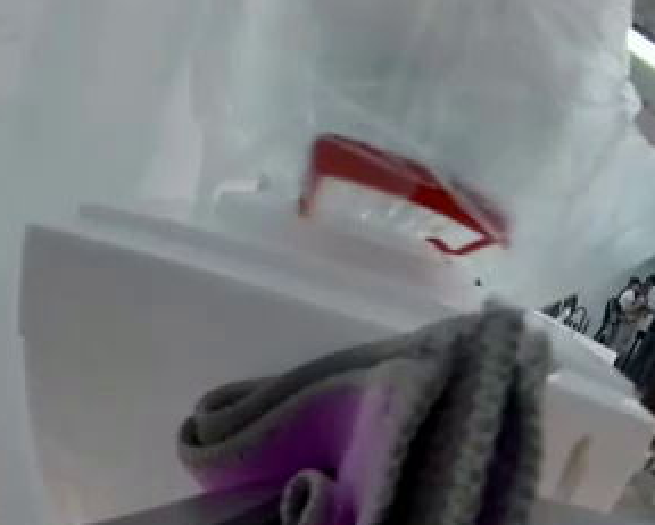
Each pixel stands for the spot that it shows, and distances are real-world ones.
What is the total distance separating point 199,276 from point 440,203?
10.4 cm

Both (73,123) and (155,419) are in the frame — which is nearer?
(155,419)

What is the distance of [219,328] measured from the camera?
0.120m

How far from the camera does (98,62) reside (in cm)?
37.7

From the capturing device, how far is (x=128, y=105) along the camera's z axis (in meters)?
0.464

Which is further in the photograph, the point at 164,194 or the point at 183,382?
the point at 164,194

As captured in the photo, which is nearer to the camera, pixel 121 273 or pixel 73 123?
pixel 121 273

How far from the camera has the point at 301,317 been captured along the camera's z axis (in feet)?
0.392

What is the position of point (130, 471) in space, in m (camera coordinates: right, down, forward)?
(-0.097, 0.097, 0.138)

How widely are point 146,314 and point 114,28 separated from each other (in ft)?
1.517

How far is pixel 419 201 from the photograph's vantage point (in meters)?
0.147

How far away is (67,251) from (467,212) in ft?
0.547

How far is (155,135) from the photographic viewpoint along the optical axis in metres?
0.556

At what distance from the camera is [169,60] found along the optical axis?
510mm

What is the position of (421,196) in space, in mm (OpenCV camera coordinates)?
(41, -29, 146)

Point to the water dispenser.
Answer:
(167, 337)

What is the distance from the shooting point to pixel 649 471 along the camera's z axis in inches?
55.67

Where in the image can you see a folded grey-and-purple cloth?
[419,451]
